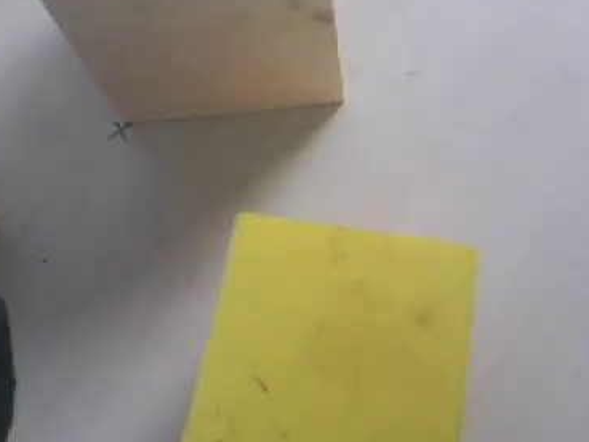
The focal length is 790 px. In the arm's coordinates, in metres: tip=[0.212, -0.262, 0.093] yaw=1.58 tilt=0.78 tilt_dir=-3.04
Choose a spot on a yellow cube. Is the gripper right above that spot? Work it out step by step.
Yellow cube: at (332, 389)
Going straight down, the gripper lands at: (339, 399)
Gap right in the picture ~ -0.002 m
Gap up in the picture ~ 0.002 m
Picture right, in the arm's axes = (cos(yaw), sin(yaw)) = (cos(1.58), sin(1.58)) = (-0.009, 1.000)
Picture up, in the arm's axes = (-sin(yaw), cos(yaw)) = (-1.000, -0.009)
Move = gap right * picture right + gap up * picture up = -0.002 * (-0.009, 1.000) + 0.002 * (-1.000, -0.009) = (-0.002, -0.002) m
New position = tip + move = (0.212, -0.262) + (-0.002, -0.002) = (0.210, -0.264) m
Distance to move = sqrt((-0.002)**2 + (-0.002)**2) = 0.003 m
Lined up (within 0.02 m)? 0.003 < 0.02, so yes
